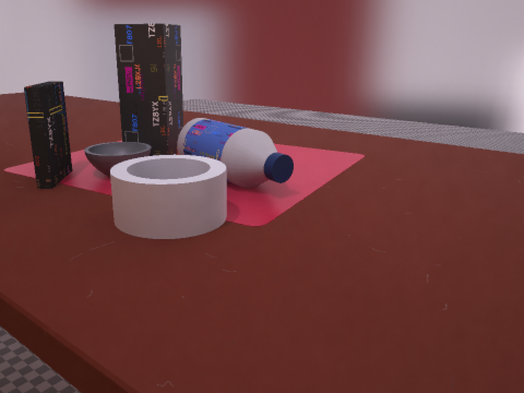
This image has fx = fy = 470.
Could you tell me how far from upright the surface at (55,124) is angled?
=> Approx. 0 deg
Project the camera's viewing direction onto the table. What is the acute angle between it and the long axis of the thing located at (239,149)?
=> Approx. 40 deg
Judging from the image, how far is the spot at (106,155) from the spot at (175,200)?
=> Approx. 7.4 inches
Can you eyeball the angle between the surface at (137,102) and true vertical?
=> Approx. 0 deg
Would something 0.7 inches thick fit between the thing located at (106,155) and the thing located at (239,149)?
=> Yep
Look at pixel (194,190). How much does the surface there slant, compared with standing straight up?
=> Approx. 0 deg
